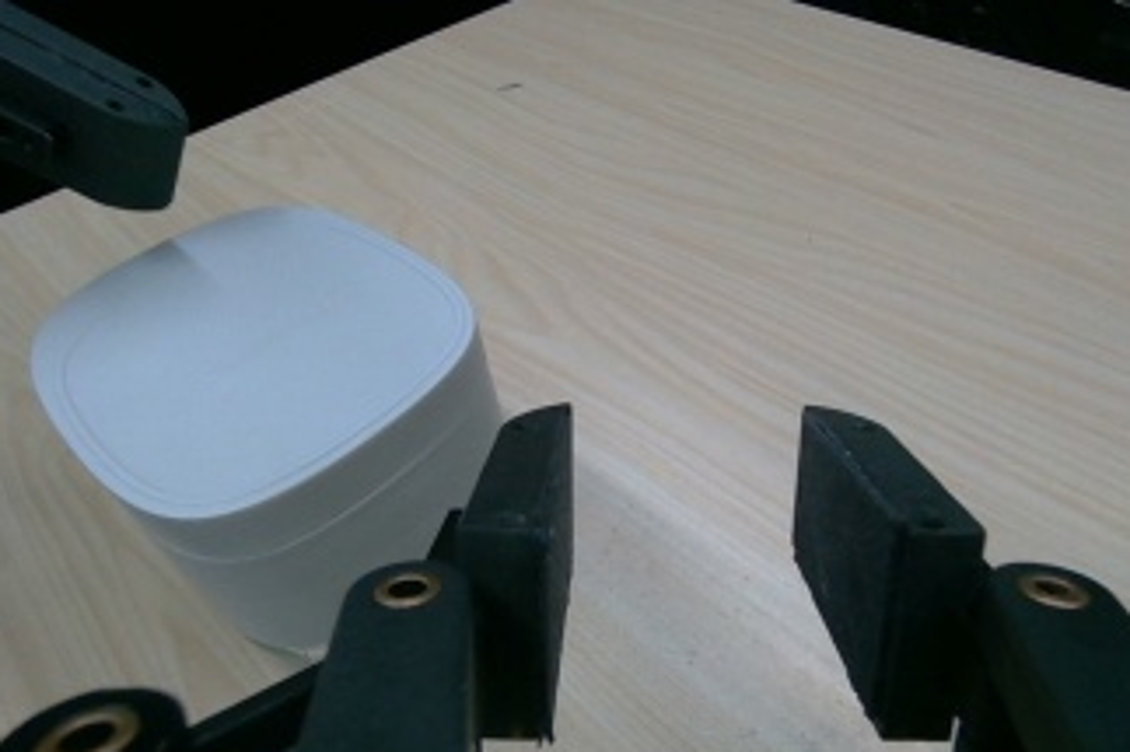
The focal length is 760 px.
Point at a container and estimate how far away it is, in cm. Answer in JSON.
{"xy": [274, 435], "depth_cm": 13.1}
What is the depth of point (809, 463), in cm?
9.9
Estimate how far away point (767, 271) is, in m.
0.338
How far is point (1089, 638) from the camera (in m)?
0.062
